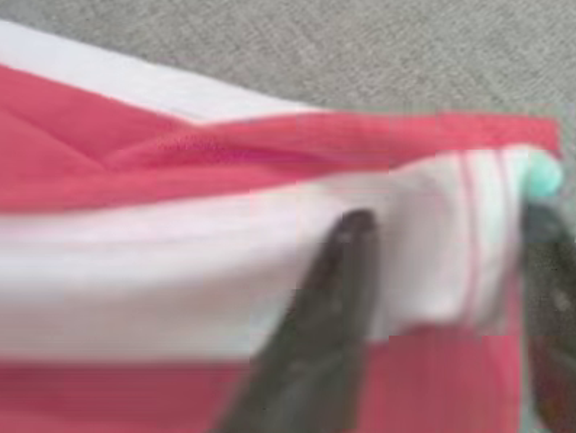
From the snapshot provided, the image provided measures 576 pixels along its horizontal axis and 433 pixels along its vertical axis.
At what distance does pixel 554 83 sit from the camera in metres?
0.16

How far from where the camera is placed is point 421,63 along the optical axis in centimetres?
16.2

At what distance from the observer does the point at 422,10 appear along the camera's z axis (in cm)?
16.7

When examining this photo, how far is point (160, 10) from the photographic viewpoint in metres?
0.16

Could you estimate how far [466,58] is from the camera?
6.42 inches

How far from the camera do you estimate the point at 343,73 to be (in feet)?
0.52

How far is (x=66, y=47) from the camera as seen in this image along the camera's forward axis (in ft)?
0.47

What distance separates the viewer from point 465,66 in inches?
6.40
